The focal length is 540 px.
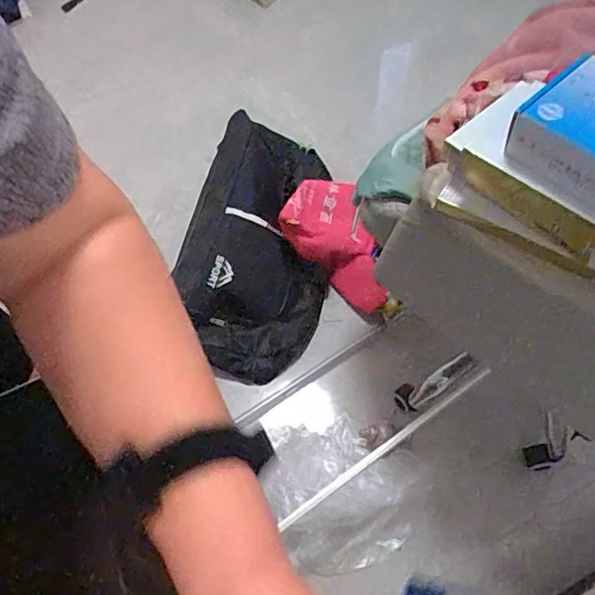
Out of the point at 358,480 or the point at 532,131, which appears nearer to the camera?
the point at 532,131

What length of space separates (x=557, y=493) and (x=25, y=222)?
4.050ft

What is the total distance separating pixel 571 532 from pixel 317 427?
1.920 feet

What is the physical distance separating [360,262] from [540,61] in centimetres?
59.0

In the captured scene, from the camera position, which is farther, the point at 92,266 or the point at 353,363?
the point at 353,363

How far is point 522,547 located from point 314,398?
1.835ft

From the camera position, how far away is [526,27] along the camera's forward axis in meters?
0.848

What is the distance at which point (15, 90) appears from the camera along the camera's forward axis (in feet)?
0.703

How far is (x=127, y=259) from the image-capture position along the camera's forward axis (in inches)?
10.88

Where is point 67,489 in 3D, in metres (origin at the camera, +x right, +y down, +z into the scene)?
(-0.201, 0.168, 0.472)

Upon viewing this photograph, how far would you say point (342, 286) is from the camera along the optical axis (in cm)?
133.6

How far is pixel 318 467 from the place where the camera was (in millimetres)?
1129

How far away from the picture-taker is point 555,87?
1.710 feet

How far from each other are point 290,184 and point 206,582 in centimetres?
140.3

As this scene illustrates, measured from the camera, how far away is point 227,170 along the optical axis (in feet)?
5.011

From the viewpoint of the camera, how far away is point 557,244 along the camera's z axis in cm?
56.4

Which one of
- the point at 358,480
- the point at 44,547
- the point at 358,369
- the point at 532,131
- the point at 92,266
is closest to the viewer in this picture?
the point at 92,266

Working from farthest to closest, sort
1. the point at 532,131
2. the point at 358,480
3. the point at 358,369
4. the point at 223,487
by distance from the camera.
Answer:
the point at 358,369 > the point at 358,480 > the point at 532,131 > the point at 223,487

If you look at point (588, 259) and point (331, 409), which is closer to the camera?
point (588, 259)

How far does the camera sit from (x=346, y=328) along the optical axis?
1306mm

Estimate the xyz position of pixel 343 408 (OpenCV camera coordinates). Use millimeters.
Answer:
(102, 246, 1199)

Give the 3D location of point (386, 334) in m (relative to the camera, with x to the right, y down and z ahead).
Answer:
(0.210, 0.087, 1.274)

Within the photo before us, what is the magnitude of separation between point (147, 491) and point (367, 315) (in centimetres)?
89.3
